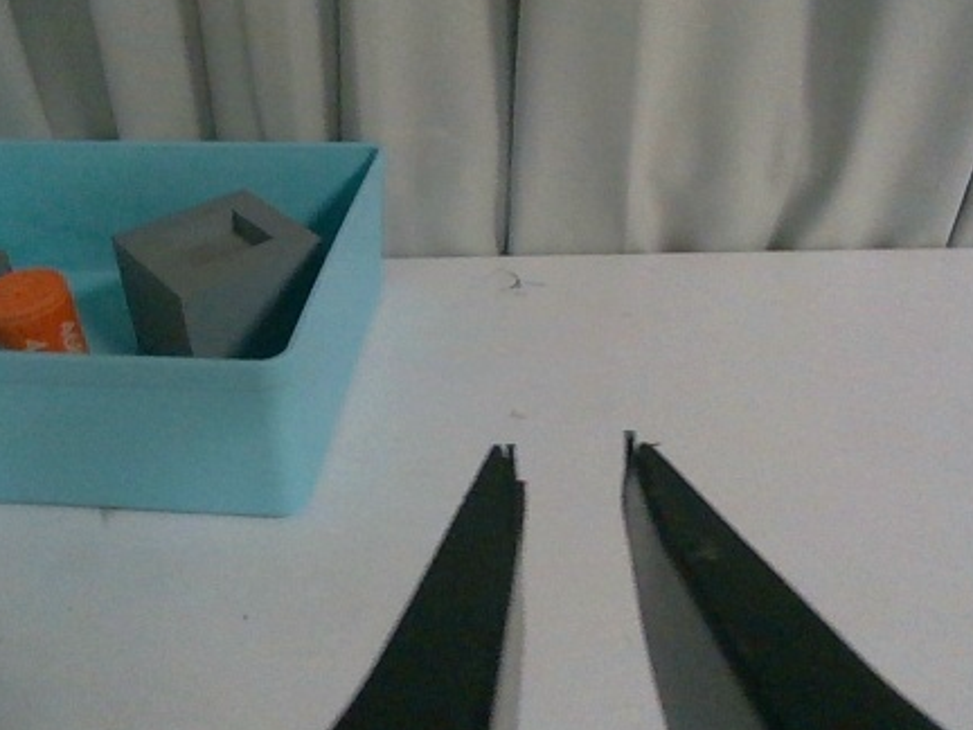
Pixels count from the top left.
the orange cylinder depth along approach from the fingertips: 12.2 in
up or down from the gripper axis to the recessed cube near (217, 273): Down
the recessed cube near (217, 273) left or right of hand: Left
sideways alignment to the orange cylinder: 9.2 in left
